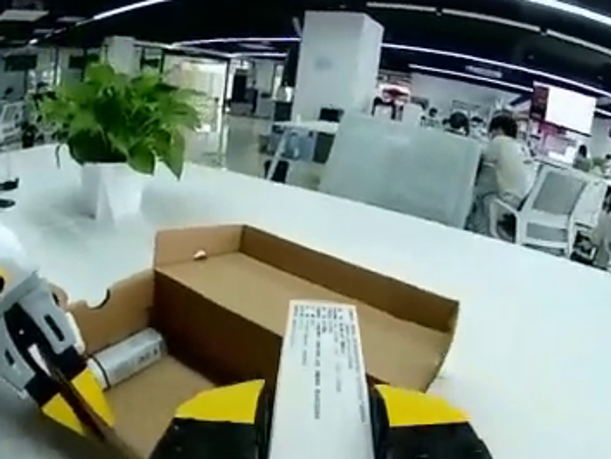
<question>please estimate depth for the spot at pixel (490, 342)
I need it in millimetres. Roughly is fine. Tell me briefly.</question>
<answer>Roughly 455mm from the viewpoint.</answer>
<question>what depth is the medicine carton near (322, 451) at
I need it in millimetres. Roughly is fine. Tell me briefly.</question>
<answer>Estimated at 79mm.</answer>
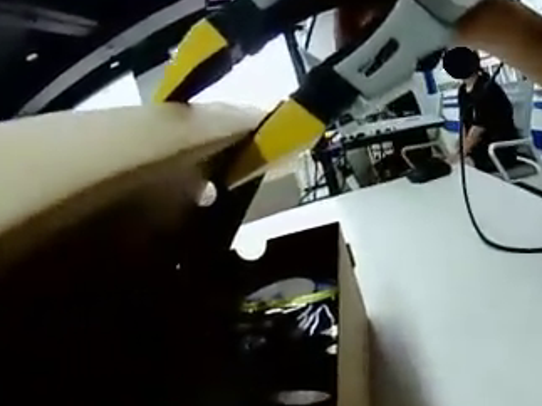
<question>please estimate depth for the spot at pixel (509, 203)
I need it in millimetres. Roughly is fine. Tell me briefly.</question>
<answer>Roughly 412mm from the viewpoint.</answer>
<question>what depth is the spot at pixel (78, 61) at
I need it in millimetres. Roughly is fine. Tell me briefly.</question>
<answer>Estimated at 3968mm.</answer>
